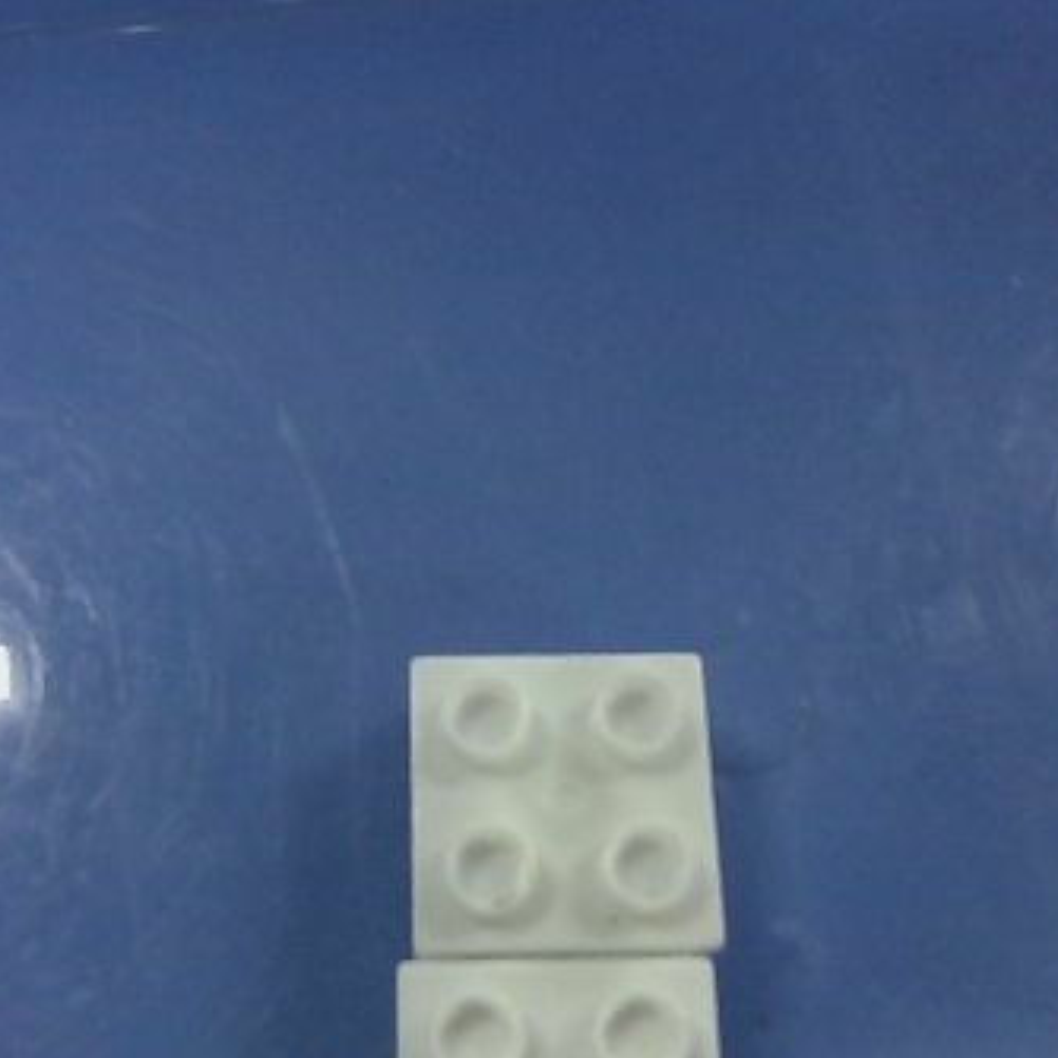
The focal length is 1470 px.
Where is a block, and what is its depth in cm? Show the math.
Pixel: (562, 790)
Edges: (414, 807), (712, 803)
Apparent span = √((712 - 414)² + (807 - 803)²) = 298 px
Physical span ≈ 3.1 cm
Distance = focal length · physical span / apparent span = 1470 · 3.1 / 298 = 15.3 cm
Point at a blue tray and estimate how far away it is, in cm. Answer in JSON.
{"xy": [99, 315], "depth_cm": 19.9}
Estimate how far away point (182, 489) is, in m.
0.190
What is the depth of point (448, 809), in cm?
15.4
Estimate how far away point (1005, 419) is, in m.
0.196
